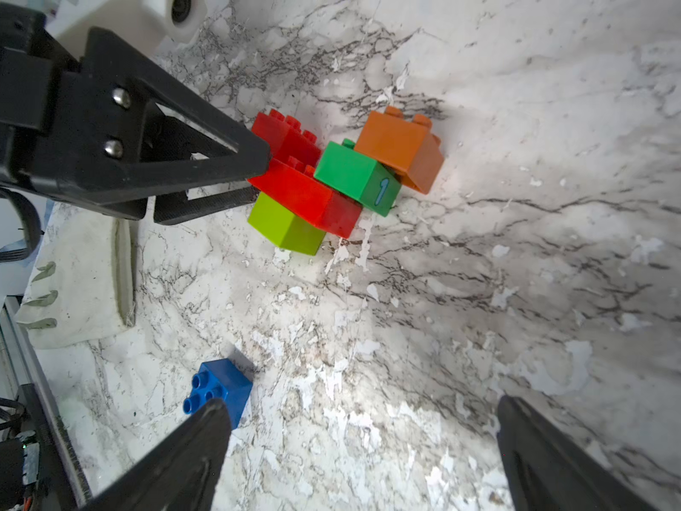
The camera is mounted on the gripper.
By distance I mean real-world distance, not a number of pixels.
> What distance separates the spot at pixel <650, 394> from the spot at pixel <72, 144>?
about 22.5 cm
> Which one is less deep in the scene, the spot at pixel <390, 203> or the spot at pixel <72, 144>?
the spot at pixel <72, 144>
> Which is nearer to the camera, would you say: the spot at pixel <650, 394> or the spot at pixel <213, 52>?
the spot at pixel <650, 394>
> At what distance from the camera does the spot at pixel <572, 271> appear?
about 11.0 cm
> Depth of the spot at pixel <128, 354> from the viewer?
about 28.4 cm
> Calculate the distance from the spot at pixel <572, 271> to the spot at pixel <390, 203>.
about 8.6 cm
